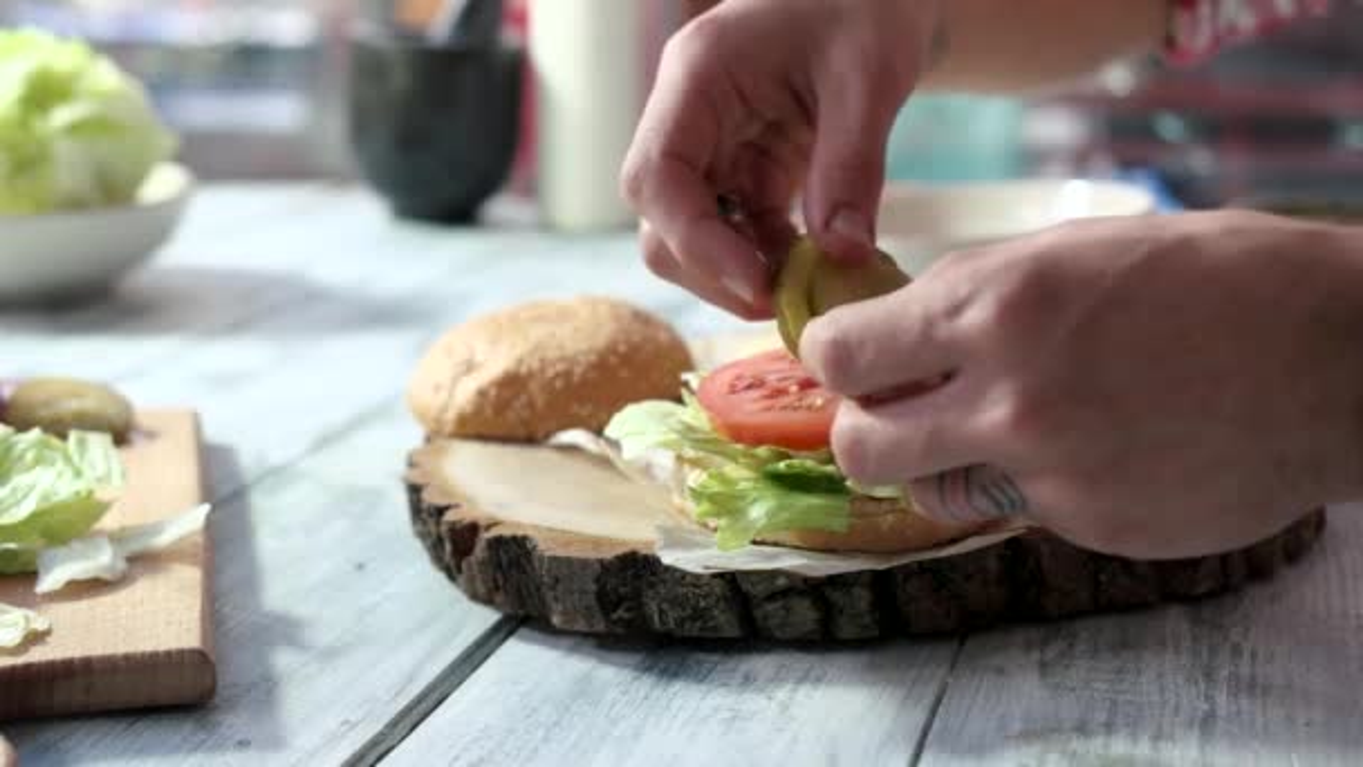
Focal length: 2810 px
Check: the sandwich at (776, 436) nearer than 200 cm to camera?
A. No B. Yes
B
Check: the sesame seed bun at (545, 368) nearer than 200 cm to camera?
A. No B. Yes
B
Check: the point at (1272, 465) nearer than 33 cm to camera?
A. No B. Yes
A
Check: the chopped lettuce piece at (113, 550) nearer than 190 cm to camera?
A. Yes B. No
A
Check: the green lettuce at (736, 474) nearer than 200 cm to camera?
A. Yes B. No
A
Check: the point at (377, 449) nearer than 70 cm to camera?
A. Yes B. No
B
